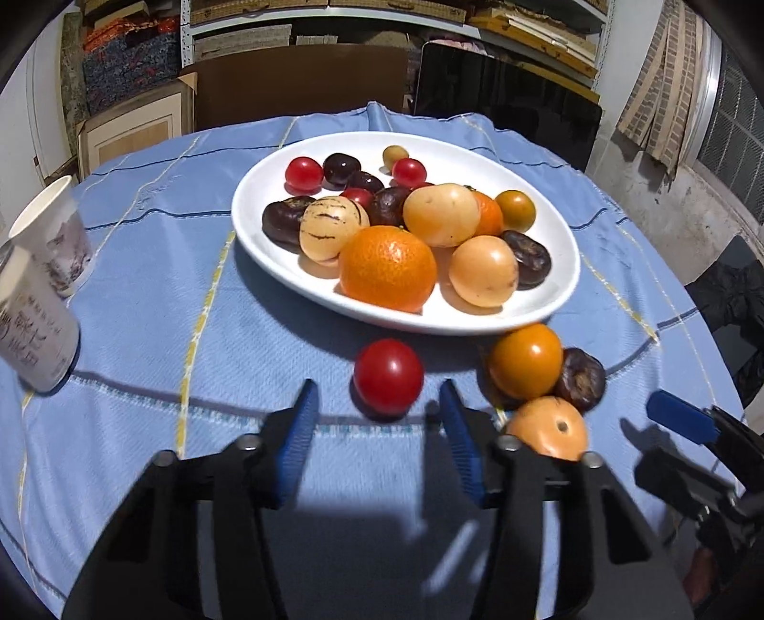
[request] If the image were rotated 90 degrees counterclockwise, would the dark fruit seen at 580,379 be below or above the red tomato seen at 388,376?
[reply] above
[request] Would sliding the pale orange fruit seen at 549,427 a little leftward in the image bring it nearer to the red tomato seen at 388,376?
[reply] yes
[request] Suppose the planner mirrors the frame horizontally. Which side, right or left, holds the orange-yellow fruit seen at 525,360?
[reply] left
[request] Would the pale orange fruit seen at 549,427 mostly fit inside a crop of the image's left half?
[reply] no
